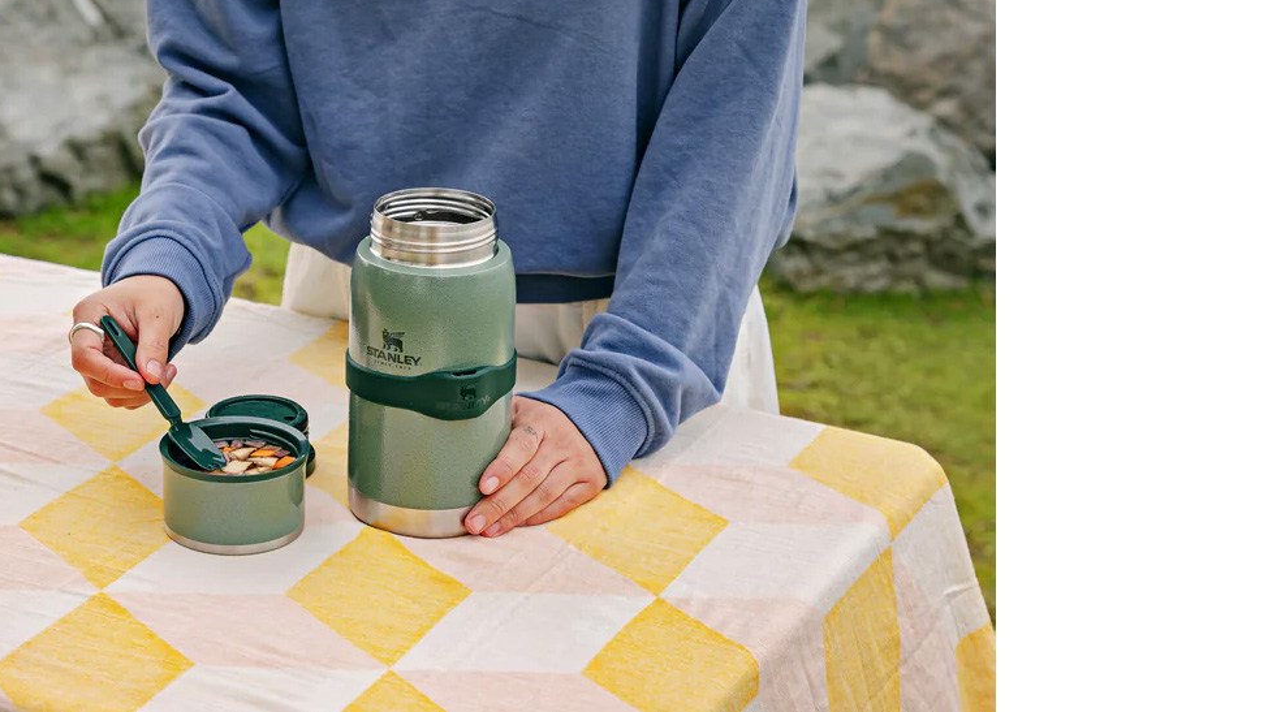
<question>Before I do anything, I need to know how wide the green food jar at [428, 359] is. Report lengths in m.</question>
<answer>0.10 metres</answer>
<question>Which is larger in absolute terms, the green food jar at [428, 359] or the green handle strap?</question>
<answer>the green food jar</answer>
